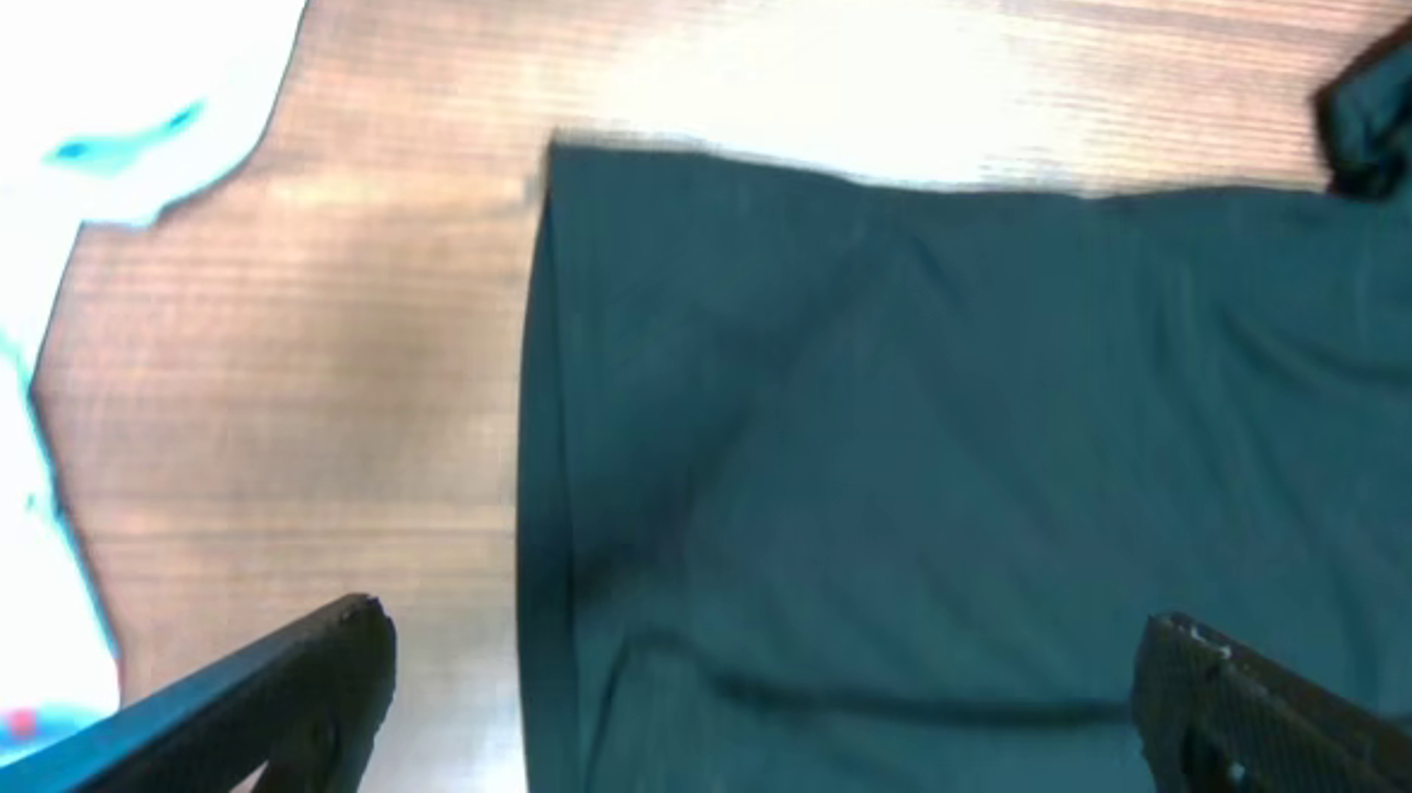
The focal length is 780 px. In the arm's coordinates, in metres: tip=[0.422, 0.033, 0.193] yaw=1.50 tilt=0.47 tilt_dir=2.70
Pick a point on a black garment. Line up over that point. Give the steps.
Black garment: pixel (938, 430)
Where the gripper would land: (666, 440)
Gap right in the image ≈ 0.107 m
Gap up in the image ≈ 0.004 m
Image right, in the arm's axes = (cos(yaw), sin(yaw)) = (cos(1.50), sin(1.50)) = (0.071, 0.997)
Image up, in the arm's axes = (-sin(yaw), cos(yaw)) = (-0.997, 0.071)
Move = gap right × image right + gap up × image up = 0.107 × (0.071, 0.997) + 0.004 × (-0.997, 0.071) = (0.004, 0.107) m
Target = tip + move = (0.422, 0.033) + (0.004, 0.107) = (0.426, 0.140) m
Length of the move = √(0.004² + 0.107²) = 0.107 m
Lined up before moving (within 0.02 m)? 0.107 ≥ 0.02, so no
